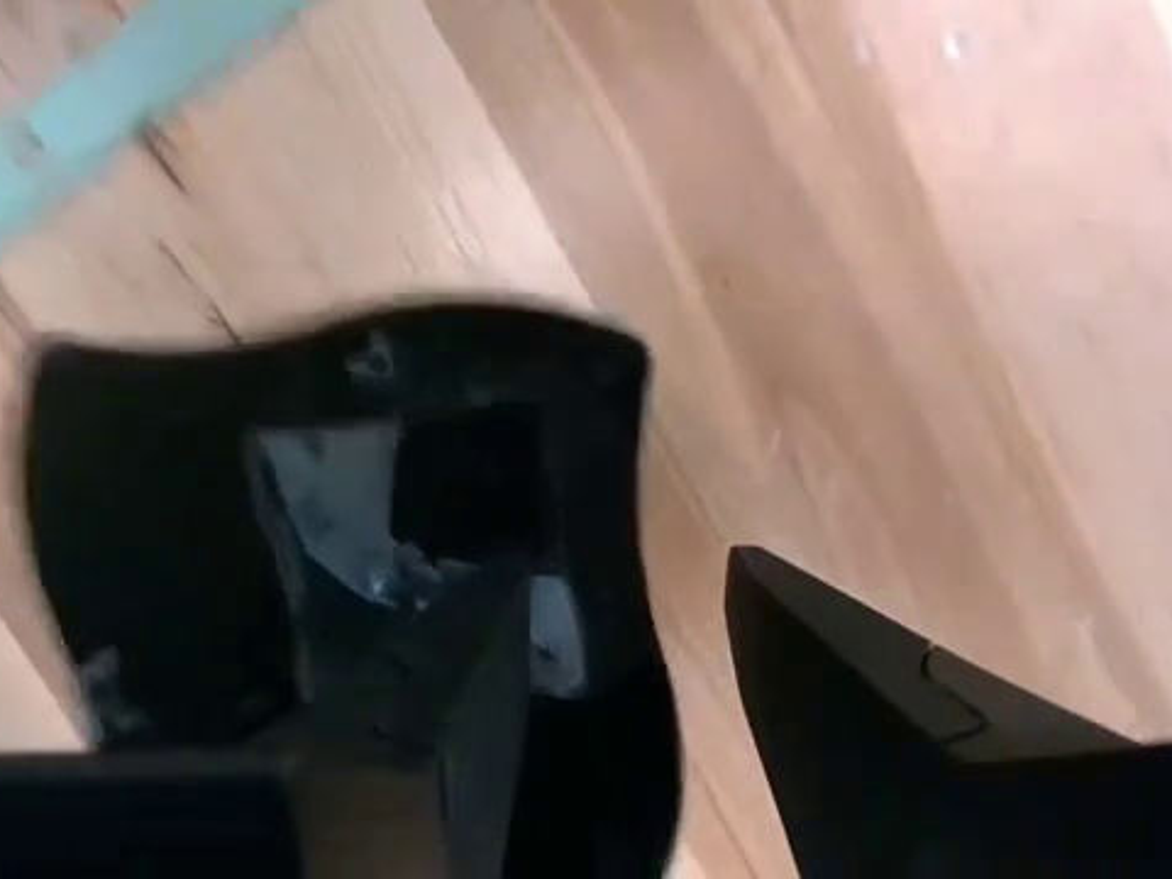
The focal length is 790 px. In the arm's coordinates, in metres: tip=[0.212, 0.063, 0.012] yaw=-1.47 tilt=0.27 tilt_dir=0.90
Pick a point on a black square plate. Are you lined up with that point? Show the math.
Black square plate: pixel (208, 511)
Where the gripper would land: (655, 530)
Offset right in the picture: about -0.076 m
Offset up in the picture: about 0.002 m
Picture right, in the arm's axes = (cos(yaw), sin(yaw)) = (cos(-1.47), sin(-1.47)) = (0.101, -0.995)
Picture up, in the arm's axes = (-sin(yaw), cos(yaw)) = (0.995, 0.101)
Move = offset right * picture right + offset up * picture up = -0.076 * (0.101, -0.995) + 0.002 * (0.995, 0.101) = (-0.006, 0.076) m
Goal = tip + move = (0.212, 0.063) + (-0.006, 0.076) = (0.206, 0.139) m
Length of the move = sqrt((-0.006)^2 + 0.076^2) = 0.076 m
Lined up (within 0.02 m)? 0.076 >= 0.02, so no
